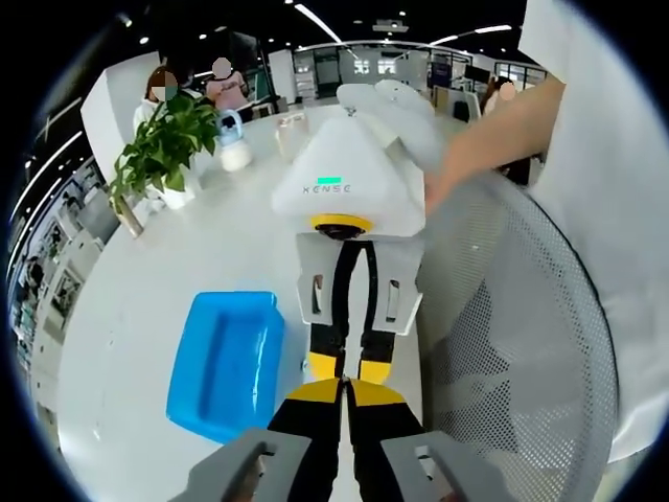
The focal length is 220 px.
Question: Quick one: depth of the blue container seen at (225, 361)? Tell me briefly.
Answer: The camera is 232 millimeters from the blue container seen at (225, 361).

Question: nearer the camera? point (474, 228) or point (474, 356)
Tell me briefly.
Answer: Point (474, 356), by the look of it.

Question: I'd like the distance from the camera to point (283, 296). Tell me briefly.
Answer: Depth: 291 millimeters.

